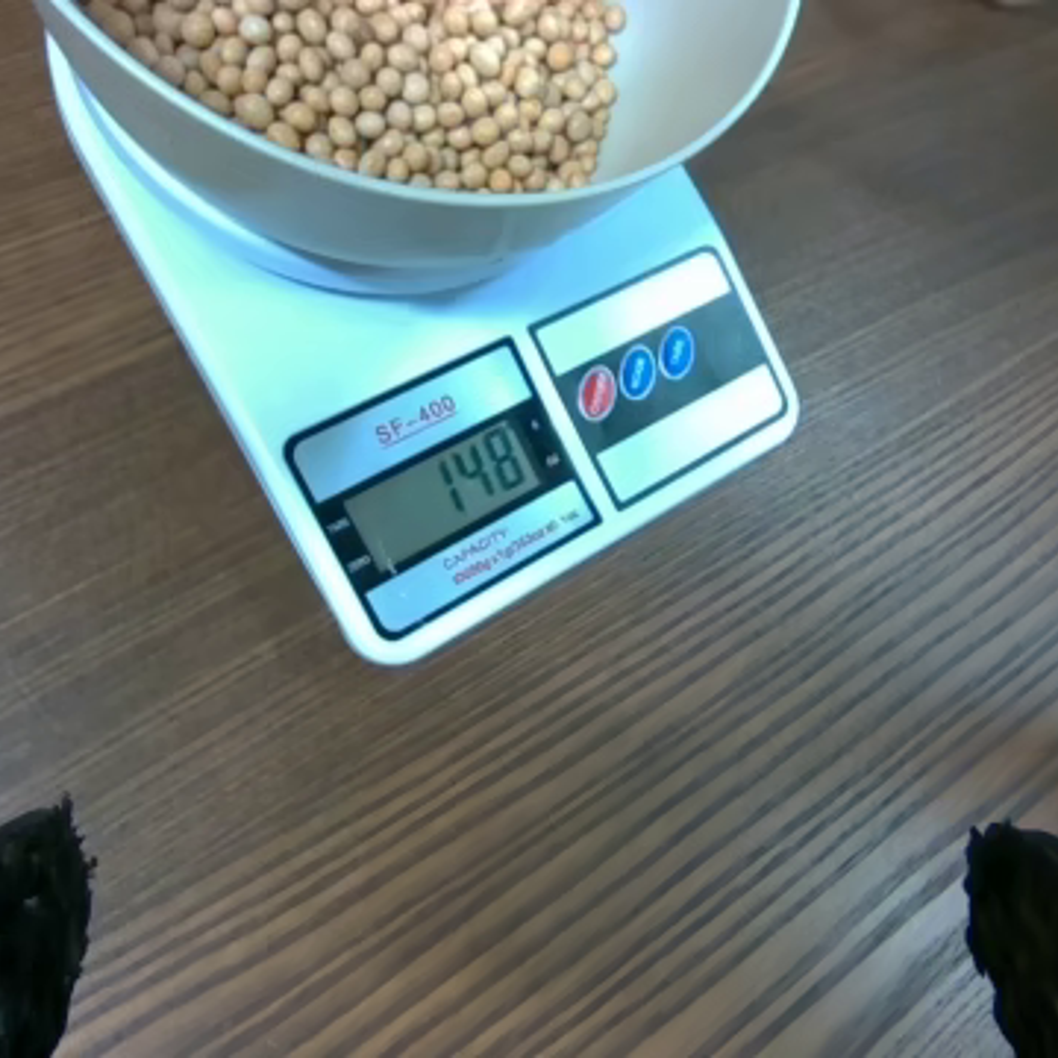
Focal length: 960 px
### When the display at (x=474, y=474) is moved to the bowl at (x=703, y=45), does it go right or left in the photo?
right

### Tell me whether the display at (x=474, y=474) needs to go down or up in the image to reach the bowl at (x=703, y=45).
up

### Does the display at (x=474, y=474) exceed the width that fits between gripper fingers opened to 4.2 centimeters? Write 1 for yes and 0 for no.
0

